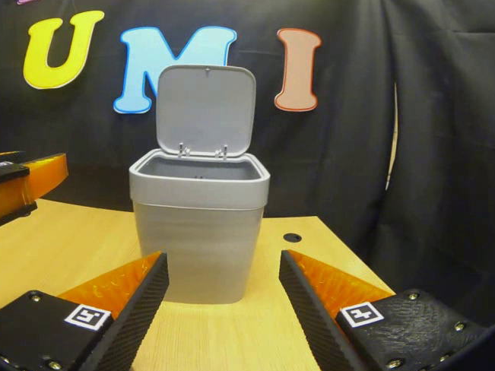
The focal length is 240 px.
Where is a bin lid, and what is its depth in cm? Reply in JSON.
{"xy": [205, 93], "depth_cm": 45.2}
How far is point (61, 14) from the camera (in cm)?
55.4
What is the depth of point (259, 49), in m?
0.653
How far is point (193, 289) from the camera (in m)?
0.342
